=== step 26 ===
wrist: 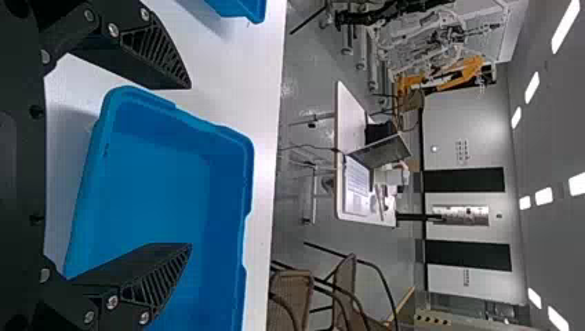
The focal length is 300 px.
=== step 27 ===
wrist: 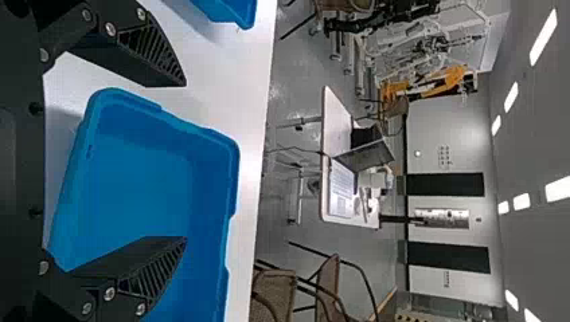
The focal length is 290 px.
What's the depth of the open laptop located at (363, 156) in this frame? about 4.4 ft
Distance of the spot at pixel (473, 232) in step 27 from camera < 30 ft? yes
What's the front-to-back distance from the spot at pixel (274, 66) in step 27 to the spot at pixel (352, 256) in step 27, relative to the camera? about 5.4 ft
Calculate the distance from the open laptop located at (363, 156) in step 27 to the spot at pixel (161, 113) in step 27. about 3.6 ft
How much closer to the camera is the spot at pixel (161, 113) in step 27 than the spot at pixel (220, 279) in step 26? 0.3 ft
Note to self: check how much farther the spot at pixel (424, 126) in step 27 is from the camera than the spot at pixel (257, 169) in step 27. about 22.2 ft
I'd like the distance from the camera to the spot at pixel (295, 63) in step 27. about 8.7 ft
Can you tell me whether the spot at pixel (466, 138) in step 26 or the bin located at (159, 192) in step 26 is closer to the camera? the bin located at (159, 192) in step 26
